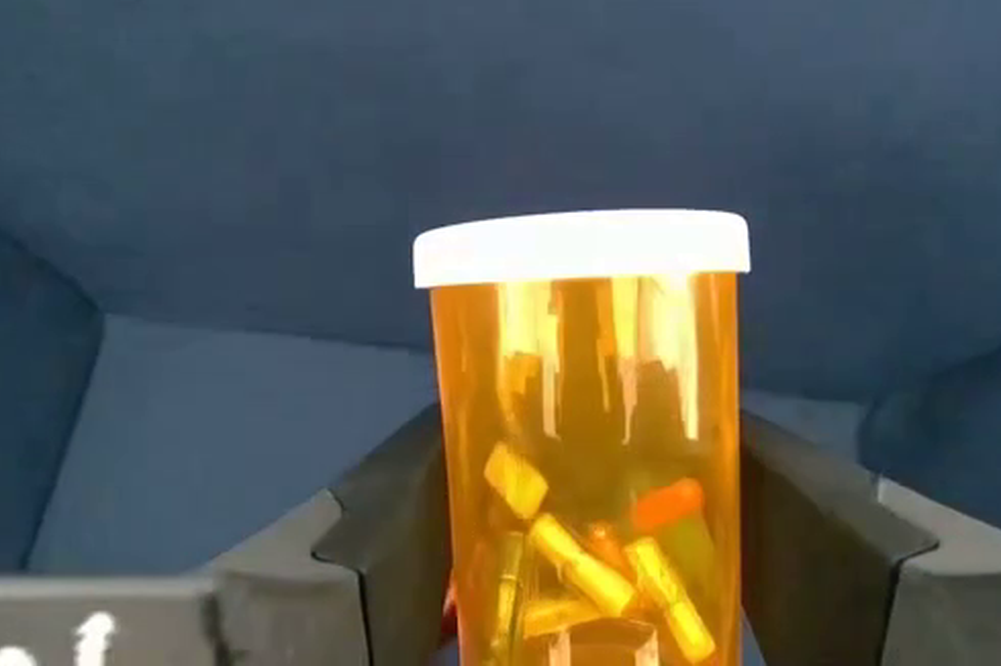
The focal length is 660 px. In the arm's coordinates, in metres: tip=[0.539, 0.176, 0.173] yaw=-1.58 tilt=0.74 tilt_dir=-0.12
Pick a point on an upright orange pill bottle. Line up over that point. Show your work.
Upright orange pill bottle: pixel (583, 432)
Spot straight below the gripper: (573, 420)
Error right in the image ≈ -0.005 m
Error up in the image ≈ -0.008 m
Image right, in the arm's axes = (cos(yaw), sin(yaw)) = (cos(-1.58), sin(-1.58)) = (-0.009, -1.000)
Image up, in the arm's axes = (-sin(yaw), cos(yaw)) = (1.000, -0.009)
Move = error right * image right + error up * image up = -0.005 * (-0.009, -1.000) + (-0.008) * (1.000, -0.009) = (-0.008, 0.005) m
Target = tip + move = (0.539, 0.176) + (-0.008, 0.005) = (0.531, 0.181) m
Distance to move = sqrt((-0.008)^2 + 0.005^2) = 0.009 m
Already lined up (within 0.02 m)? 0.009 < 0.02, so yes
